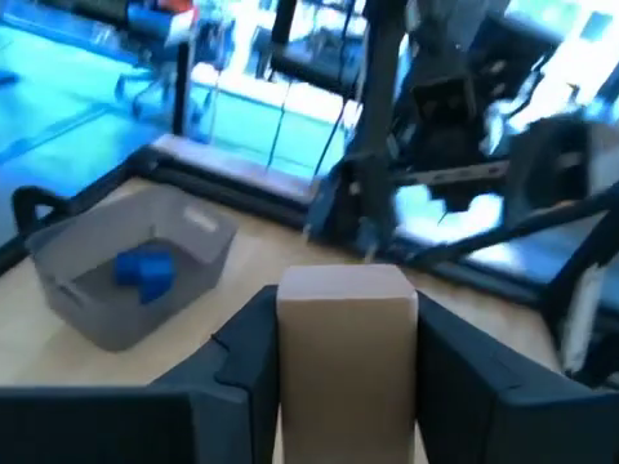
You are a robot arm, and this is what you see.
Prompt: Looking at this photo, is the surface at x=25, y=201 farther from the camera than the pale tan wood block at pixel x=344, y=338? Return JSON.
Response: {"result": true}

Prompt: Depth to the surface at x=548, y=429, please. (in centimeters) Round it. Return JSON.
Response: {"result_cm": 5}

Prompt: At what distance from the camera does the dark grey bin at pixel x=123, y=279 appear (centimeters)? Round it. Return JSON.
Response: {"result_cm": 52}

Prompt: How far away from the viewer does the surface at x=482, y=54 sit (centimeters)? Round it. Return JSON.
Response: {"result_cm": 36}

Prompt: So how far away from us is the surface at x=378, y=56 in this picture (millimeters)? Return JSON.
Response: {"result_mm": 578}

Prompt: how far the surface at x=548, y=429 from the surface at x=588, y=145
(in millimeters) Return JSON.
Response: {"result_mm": 294}

